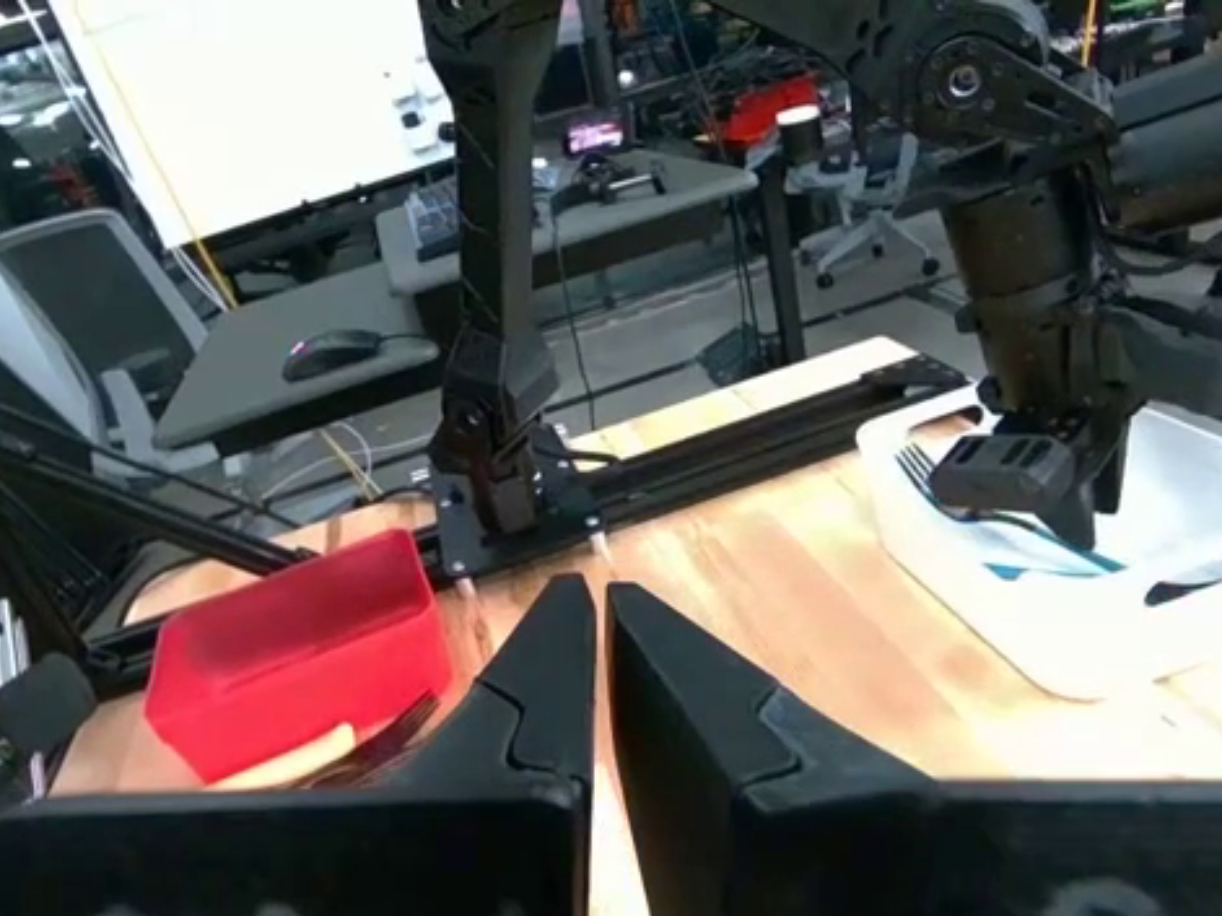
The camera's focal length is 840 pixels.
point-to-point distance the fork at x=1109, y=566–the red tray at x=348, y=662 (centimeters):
41.2
